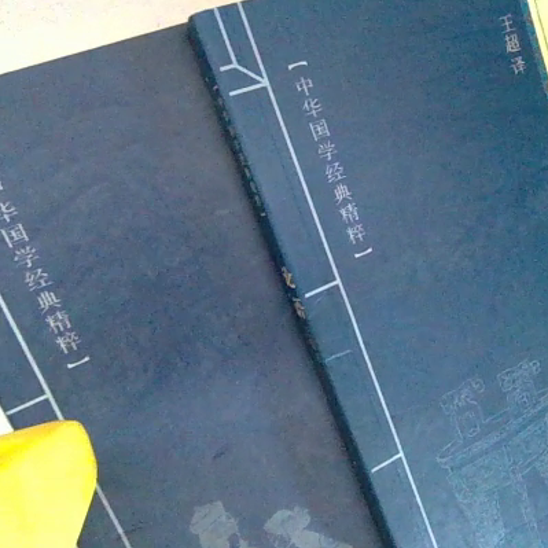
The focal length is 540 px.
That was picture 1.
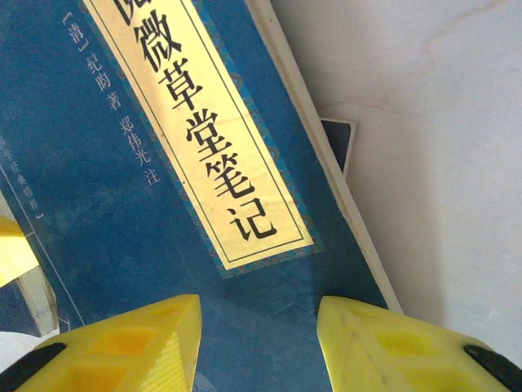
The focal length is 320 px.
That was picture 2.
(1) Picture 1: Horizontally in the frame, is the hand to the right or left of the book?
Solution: left
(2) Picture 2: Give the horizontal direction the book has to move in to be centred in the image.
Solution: right
